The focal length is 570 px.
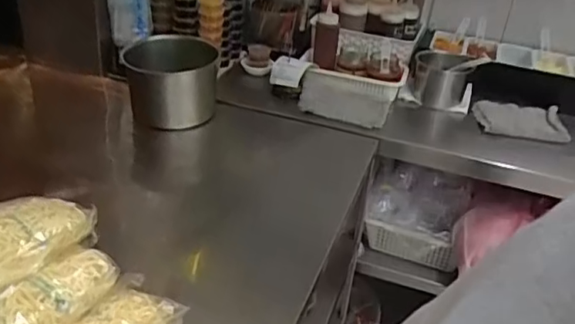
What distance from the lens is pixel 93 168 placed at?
122.8 cm

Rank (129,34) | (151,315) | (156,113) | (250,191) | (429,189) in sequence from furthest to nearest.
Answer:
(250,191) > (429,189) > (129,34) > (156,113) > (151,315)

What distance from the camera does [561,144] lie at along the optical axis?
111.3 centimetres

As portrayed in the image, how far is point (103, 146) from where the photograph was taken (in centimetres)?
121.1

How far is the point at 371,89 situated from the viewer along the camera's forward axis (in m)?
1.166

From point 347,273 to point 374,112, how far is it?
1.164 feet

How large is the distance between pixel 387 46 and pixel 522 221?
45.5 cm

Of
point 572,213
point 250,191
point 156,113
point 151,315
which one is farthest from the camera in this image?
point 250,191

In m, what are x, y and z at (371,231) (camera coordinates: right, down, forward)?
(0.195, 0.159, 1.308)

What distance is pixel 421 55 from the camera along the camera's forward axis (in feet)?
3.867

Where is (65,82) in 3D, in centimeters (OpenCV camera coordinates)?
(-45.1, -16.2, 115.0)

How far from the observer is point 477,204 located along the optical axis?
119.5cm

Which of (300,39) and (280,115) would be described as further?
(300,39)

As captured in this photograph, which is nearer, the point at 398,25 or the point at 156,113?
the point at 156,113

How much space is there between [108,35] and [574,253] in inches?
42.35

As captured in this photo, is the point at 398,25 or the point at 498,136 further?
the point at 398,25

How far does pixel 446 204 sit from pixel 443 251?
0.103 m

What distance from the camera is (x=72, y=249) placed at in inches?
20.34

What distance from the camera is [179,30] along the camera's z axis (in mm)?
1162

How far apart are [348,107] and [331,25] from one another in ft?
0.543

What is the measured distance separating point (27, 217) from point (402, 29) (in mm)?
954

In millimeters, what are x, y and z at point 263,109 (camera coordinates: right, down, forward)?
(-47, -101, 1104)

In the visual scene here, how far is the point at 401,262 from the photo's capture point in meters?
1.289
